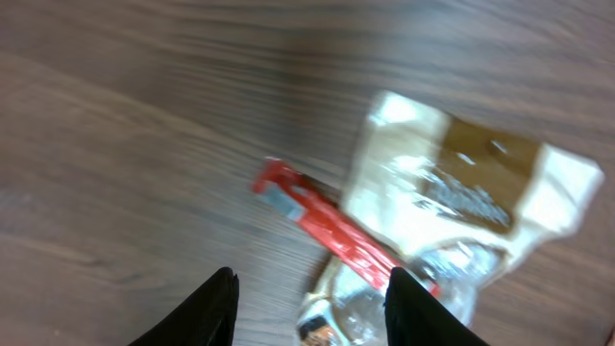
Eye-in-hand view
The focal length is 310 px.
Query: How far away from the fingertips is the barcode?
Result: I estimate 14.4 cm.
